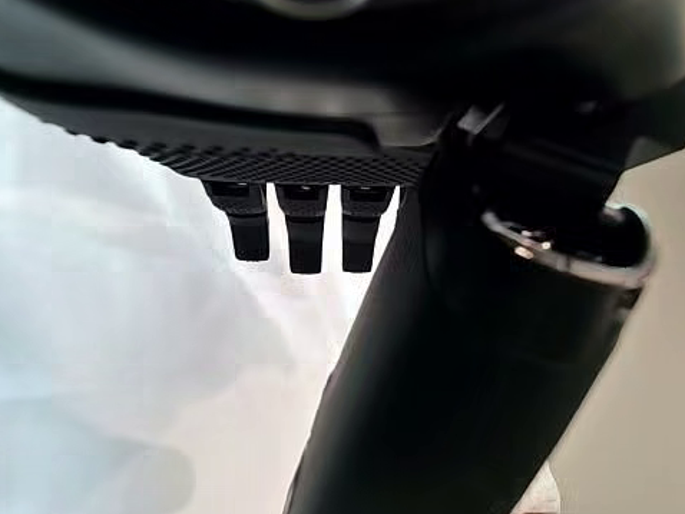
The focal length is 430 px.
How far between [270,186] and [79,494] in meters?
0.142

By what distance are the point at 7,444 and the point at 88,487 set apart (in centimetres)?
2.7

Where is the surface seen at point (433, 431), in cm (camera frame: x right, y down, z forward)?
(1.4, 2.7, 6.5)

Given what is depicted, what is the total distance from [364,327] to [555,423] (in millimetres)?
32

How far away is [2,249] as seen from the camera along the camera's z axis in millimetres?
145

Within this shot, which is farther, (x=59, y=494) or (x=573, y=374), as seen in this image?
(x=59, y=494)

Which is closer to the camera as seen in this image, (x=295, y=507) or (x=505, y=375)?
(x=505, y=375)

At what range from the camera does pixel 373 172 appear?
0.269 feet

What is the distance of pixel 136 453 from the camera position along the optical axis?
5.60 inches

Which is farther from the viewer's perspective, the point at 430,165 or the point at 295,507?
the point at 295,507

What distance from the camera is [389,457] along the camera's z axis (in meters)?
0.070

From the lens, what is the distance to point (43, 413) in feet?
0.445

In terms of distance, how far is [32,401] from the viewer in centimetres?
13.5

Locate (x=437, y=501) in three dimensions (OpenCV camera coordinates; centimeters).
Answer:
(1.6, 4.0, 7.0)

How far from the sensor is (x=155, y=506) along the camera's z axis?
141 millimetres

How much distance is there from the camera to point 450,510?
0.071 m

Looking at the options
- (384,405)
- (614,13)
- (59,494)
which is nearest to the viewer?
(614,13)

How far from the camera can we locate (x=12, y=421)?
13.2 cm

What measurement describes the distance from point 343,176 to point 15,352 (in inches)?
4.90

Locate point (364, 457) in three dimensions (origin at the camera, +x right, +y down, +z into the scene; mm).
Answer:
(4, 34, 73)

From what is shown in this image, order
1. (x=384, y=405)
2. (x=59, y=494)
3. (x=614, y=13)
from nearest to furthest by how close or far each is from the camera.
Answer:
(x=614, y=13)
(x=384, y=405)
(x=59, y=494)

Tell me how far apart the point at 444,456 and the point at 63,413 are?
12.7 centimetres
